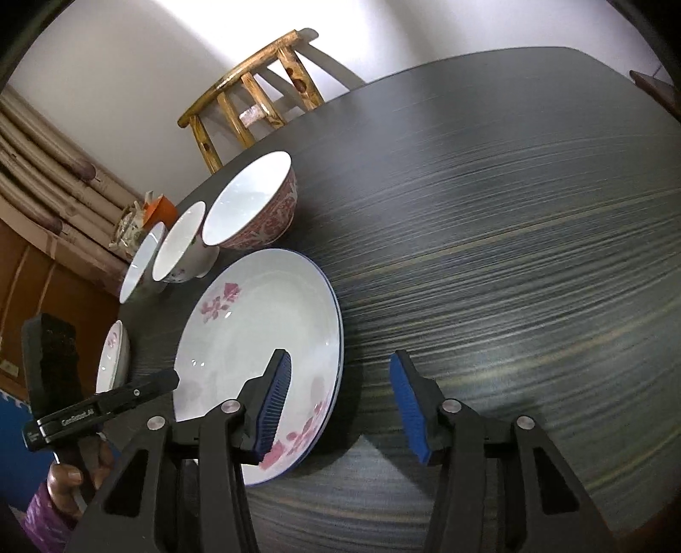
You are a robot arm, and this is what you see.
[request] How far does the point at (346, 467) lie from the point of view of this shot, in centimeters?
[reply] 12.6 centimeters
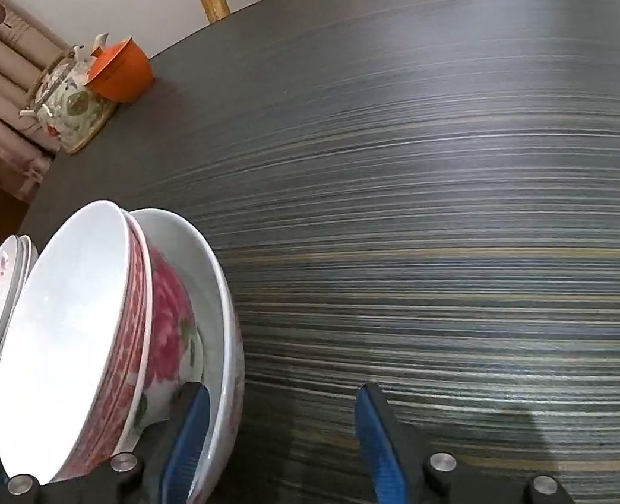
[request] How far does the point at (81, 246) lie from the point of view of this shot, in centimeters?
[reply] 13.7 centimeters
